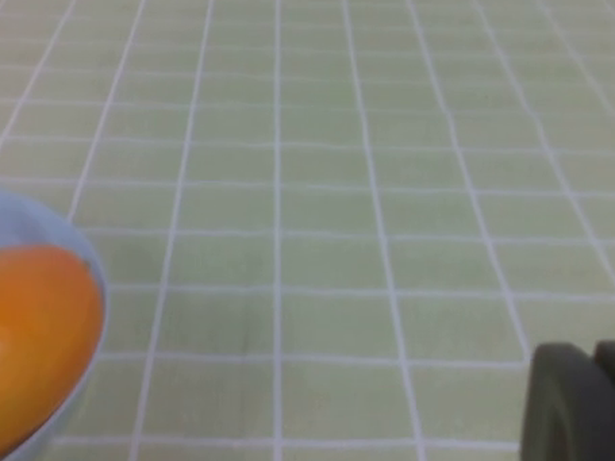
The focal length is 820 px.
Distance of the surface at (307, 249) from the lens? 0.381 m
Between the surface at (307, 249) and the surface at (234, 357), how far is it? 0.076 m
Need depth of the surface at (592, 308) from the camera. 0.360 m
